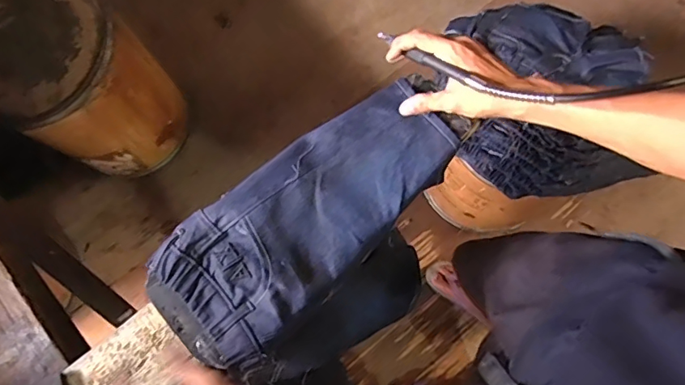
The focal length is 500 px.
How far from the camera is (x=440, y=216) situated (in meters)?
1.553

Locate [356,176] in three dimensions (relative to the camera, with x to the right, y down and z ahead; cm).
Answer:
(1.7, -2.0, 62.1)

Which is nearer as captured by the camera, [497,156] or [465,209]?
[497,156]

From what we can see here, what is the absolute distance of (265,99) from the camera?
1.714 metres

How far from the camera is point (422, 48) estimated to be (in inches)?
22.22

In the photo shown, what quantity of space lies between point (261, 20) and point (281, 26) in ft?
0.257

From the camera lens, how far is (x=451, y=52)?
551 millimetres

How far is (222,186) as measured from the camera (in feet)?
5.360

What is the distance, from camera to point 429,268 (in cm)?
148.3

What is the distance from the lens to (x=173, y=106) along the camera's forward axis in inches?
60.72

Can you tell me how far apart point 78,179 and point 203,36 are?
2.134 feet

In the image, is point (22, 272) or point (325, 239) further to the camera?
point (22, 272)

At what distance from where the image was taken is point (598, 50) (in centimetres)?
110.6

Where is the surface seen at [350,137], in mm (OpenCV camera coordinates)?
(9, -69, 632)

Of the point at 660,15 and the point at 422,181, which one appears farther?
the point at 660,15

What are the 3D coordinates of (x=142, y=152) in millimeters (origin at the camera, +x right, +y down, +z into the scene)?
(-593, -119, 1478)

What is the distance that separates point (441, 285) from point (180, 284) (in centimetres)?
100.4

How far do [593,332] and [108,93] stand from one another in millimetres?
1153

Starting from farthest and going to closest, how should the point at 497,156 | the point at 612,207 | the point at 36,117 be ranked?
the point at 612,207 → the point at 36,117 → the point at 497,156

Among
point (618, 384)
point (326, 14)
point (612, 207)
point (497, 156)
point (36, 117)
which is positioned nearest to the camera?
point (618, 384)

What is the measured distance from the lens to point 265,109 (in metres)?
1.711

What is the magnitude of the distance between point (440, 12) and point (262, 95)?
0.738 m

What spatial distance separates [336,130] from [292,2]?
1.317 metres
